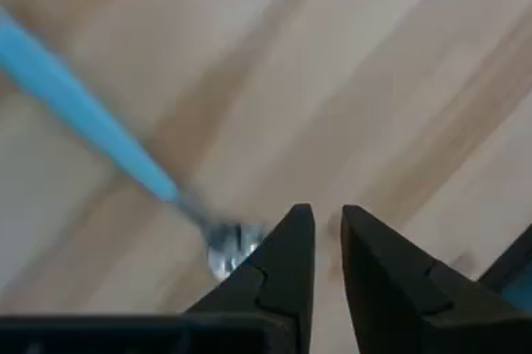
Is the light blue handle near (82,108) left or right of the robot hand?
My answer: left.
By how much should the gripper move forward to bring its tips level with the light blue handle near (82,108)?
Estimated 6.4 centimeters.
